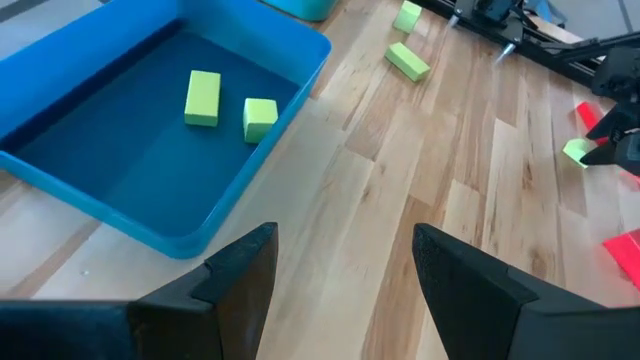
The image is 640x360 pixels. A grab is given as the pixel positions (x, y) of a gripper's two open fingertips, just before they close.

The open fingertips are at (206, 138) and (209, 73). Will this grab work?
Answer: Yes

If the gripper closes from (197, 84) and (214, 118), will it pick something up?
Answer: No

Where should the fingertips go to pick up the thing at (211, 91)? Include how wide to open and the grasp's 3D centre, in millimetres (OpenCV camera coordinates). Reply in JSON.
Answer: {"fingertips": [[177, 100], [231, 105]], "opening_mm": 52, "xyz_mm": [-119, -81, 328]}

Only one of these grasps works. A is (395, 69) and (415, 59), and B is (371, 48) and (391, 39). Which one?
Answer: A

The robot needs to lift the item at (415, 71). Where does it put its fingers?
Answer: [[389, 43], [431, 82]]

